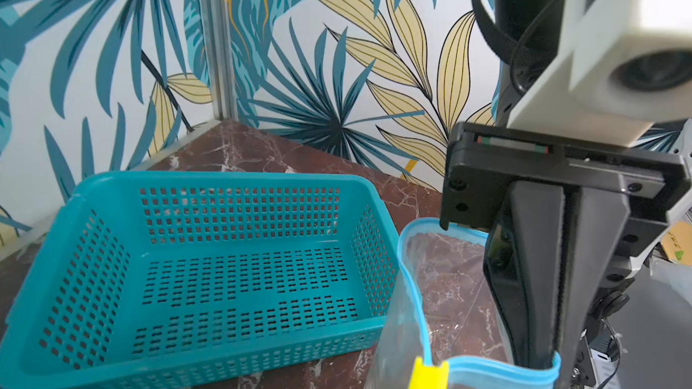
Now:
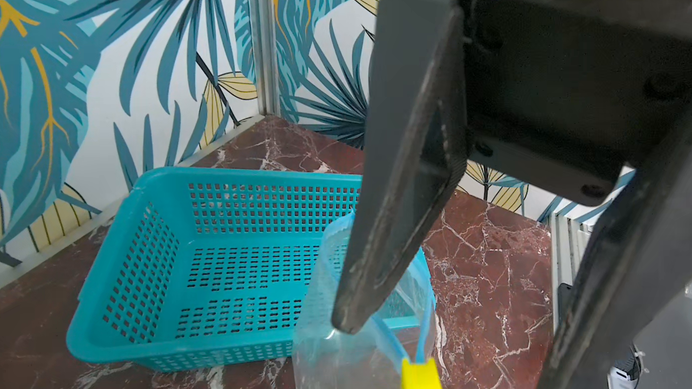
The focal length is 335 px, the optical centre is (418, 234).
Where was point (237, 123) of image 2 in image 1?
[190, 128]
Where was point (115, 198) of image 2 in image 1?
[47, 212]
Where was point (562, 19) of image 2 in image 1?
moved
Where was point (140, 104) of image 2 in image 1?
[76, 105]
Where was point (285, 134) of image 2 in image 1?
[245, 138]
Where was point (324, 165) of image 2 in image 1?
[289, 169]
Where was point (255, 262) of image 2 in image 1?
[220, 272]
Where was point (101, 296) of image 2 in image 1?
[36, 317]
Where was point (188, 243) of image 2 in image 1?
[141, 256]
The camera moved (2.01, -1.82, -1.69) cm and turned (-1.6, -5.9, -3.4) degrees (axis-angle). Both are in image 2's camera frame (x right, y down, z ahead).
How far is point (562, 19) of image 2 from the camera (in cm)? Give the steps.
Same point in image 1: it moved, so can't triangulate
Depth: about 7.2 cm
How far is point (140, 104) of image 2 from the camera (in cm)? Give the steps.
Same point in image 1: (76, 105)
Lens distortion: small, but non-square pixels can throw off triangulation
Depth: about 54.2 cm
